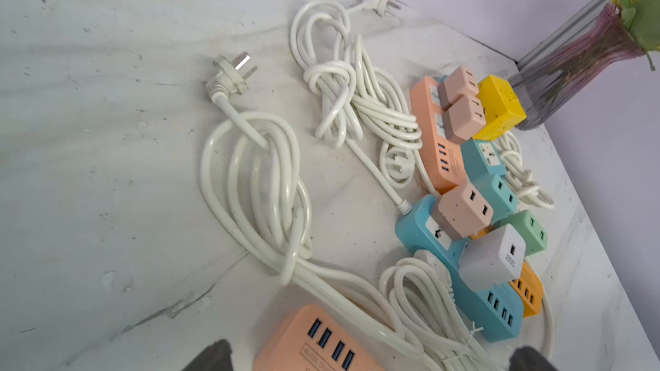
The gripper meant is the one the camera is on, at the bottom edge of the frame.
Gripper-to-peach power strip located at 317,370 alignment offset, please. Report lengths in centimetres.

3.8 centimeters left; 12.0 centimeters down

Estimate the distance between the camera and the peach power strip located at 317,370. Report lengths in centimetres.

22.2 centimeters

